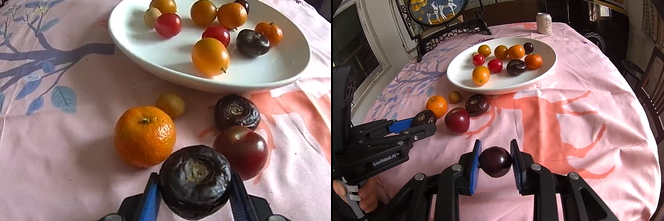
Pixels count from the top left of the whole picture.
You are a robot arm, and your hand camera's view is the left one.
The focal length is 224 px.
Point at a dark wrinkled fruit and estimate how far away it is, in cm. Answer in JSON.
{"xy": [194, 187], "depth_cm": 10.9}
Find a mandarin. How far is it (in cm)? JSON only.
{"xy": [145, 136], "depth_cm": 14.5}
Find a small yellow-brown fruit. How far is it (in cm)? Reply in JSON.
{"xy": [171, 105], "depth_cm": 18.2}
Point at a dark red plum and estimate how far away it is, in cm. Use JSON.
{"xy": [241, 151], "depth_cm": 14.6}
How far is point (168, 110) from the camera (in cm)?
18.3
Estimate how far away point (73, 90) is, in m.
0.20
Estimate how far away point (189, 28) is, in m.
0.28
